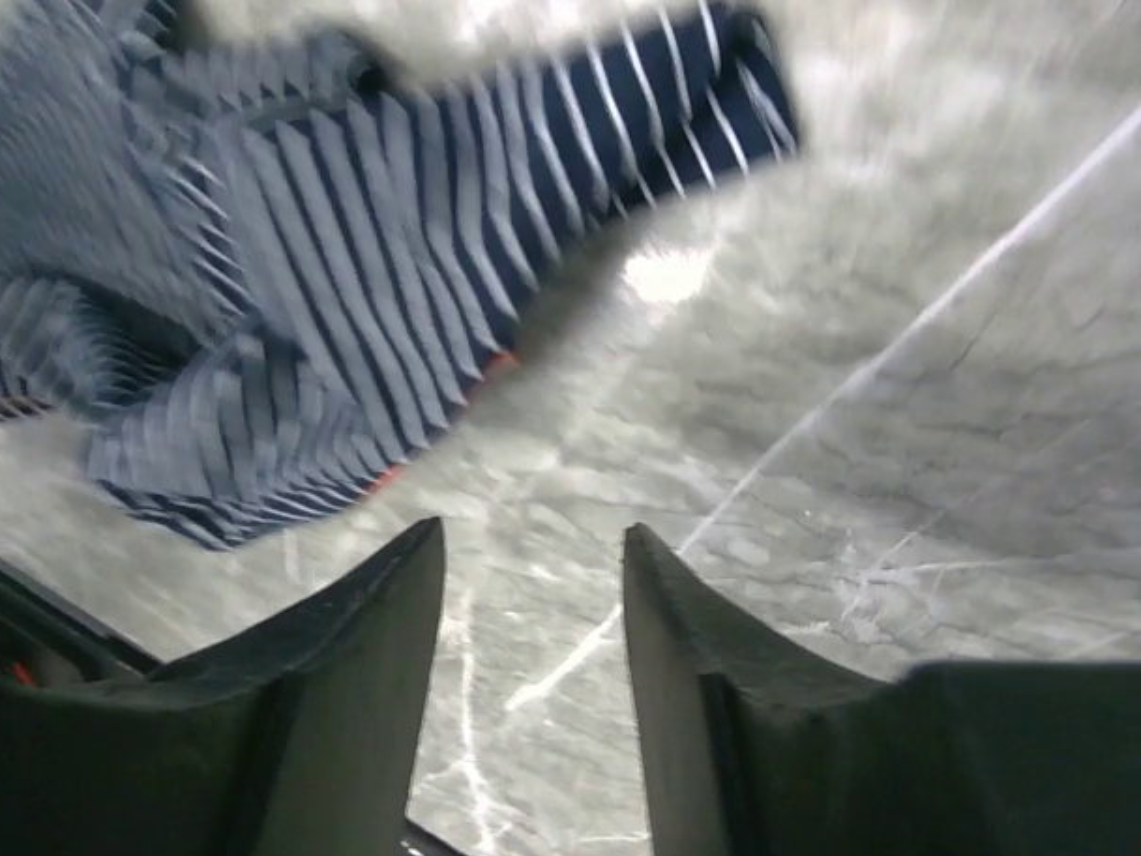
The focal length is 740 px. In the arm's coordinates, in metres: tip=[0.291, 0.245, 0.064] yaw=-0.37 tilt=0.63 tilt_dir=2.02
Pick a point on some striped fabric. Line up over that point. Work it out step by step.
Striped fabric: at (261, 261)
Going straight down, the gripper lands at: (622, 446)
Offset right in the picture ≈ -0.074 m
Offset up in the picture ≈ 0.047 m
Picture right, in the arm's axes = (cos(yaw), sin(yaw)) = (cos(-0.37), sin(-0.37)) = (0.932, -0.362)
Picture up, in the arm's axes = (-sin(yaw), cos(yaw)) = (0.362, 0.932)
Move = offset right × picture right + offset up × picture up = -0.074 × (0.932, -0.362) + 0.047 × (0.362, 0.932) = (-0.052, 0.071) m
Goal = tip + move = (0.291, 0.245) + (-0.052, 0.071) = (0.239, 0.316) m
Distance to move = √((-0.052)² + 0.071²) = 0.088 m
Already lined up (within 0.02 m)? 0.088 ≥ 0.02, so no
